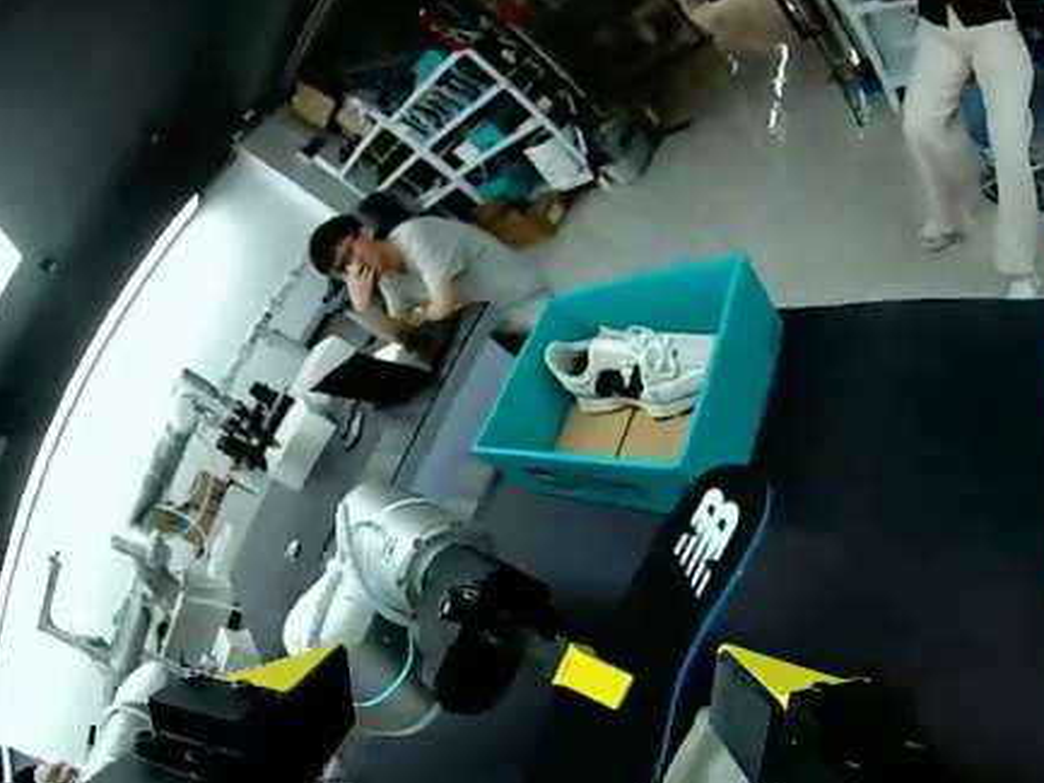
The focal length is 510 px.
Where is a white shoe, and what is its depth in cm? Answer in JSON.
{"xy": [644, 369], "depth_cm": 66.6}
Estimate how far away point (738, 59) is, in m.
2.86
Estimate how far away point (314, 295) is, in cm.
415.8
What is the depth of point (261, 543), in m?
1.96
